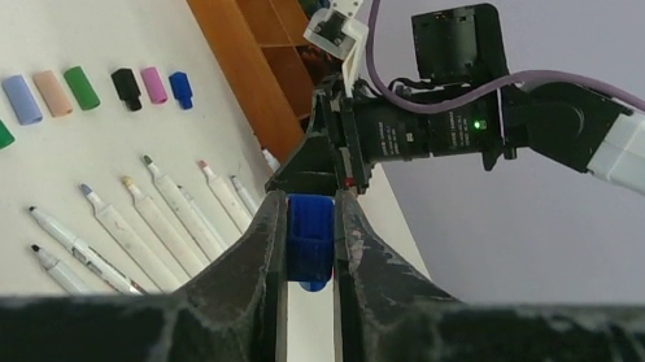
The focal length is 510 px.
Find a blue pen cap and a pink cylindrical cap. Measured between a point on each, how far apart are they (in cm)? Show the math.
Blue pen cap: pixel (16, 87), depth: about 30.9 cm
Pink cylindrical cap: pixel (153, 84), depth: about 41.7 cm
Difference across the image: about 5.1 cm
Depth difference = 41.7 - 30.9 = 10.8 cm
Total distance = sqrt(difference across the image^2 + depth difference^2) = sqrt(5.1^2 + 10.8^2) = 11.9 cm
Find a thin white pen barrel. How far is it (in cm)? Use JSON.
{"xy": [191, 260], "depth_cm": 36.8}
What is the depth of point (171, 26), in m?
0.488
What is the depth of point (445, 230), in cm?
83.5
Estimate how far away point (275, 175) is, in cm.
46.7
